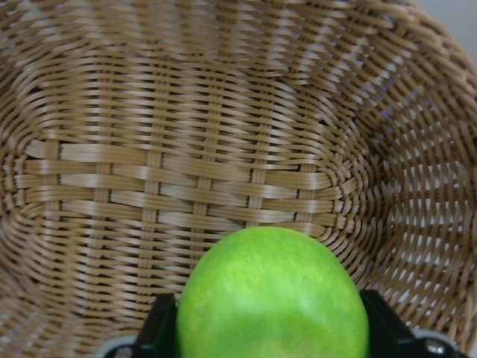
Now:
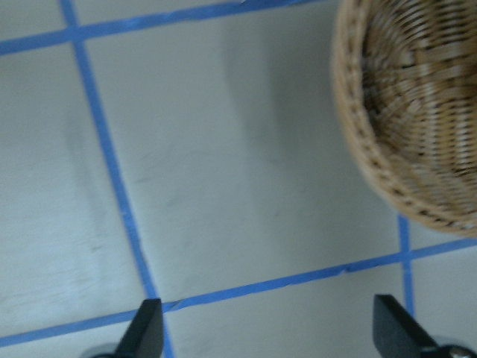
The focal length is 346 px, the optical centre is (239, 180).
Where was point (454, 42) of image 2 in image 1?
[99, 143]
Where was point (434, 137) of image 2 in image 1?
[51, 260]
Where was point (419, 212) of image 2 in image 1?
out of view
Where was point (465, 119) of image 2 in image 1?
[103, 248]
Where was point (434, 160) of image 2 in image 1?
[51, 294]
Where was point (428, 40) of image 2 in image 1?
[62, 133]
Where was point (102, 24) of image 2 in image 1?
out of view
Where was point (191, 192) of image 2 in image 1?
out of view
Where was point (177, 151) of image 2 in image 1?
out of view
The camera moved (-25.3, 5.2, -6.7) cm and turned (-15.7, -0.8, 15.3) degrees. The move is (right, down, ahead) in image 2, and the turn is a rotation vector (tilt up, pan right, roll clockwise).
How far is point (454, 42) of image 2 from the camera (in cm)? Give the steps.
Match in image 1: (99, 143)
Lens distortion: small
Without the rotation = (99, 143) rotated by (15.7, 0.8, -15.3) degrees = (79, 84)
Disparity in x = 79 - 454 = -375 px
Pixels from centre = 79 - 239 = -160 px
Depth = (focal length · move right - pixels from centre · move ahead) / disparity = (346 · (-25.3) - (-160) · (-6.7)) / (-375) = (-8753.8 - 1072) / (-375) = -9825.8 / (-375) = 26.2 cm
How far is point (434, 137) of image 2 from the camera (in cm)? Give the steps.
Match in image 1: (51, 260)
Lens distortion: small
Without the rotation = (51, 260) rotated by (15.7, 0.8, -15.3) degrees = (79, 208)
Disparity in x = 79 - 434 = -355 px
Pixels from centre = 79 - 239 = -160 px
Depth = (focal length · move right - pixels from centre · move ahead) / disparity = (346 · (-25.3) - (-160) · (-6.7)) / (-355) = (-8753.8 - 1072) / (-355) = -9825.8 / (-355) = 27.7 cm
